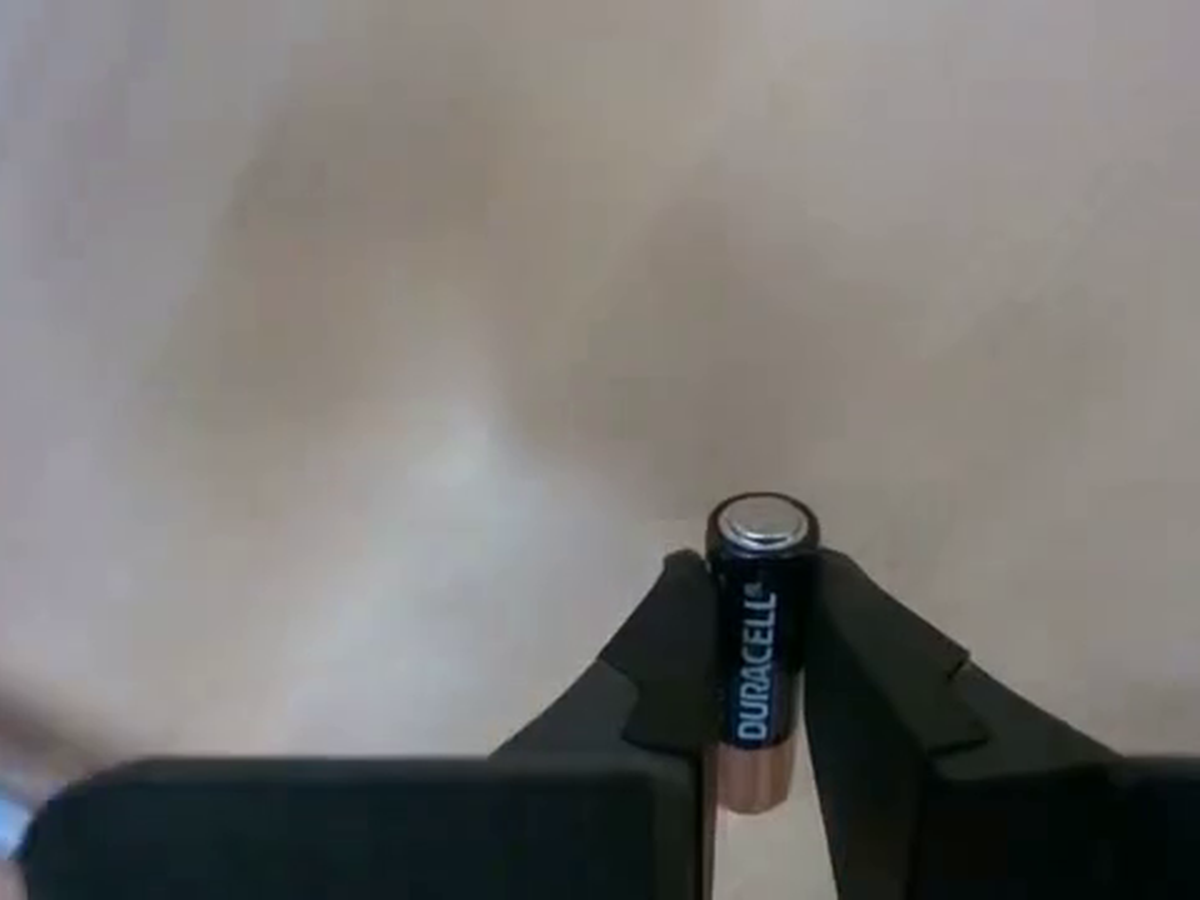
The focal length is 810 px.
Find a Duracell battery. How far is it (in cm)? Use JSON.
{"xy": [763, 541], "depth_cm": 8.9}
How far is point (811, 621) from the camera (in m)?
0.093
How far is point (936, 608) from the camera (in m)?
0.142
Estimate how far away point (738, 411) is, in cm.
12.5
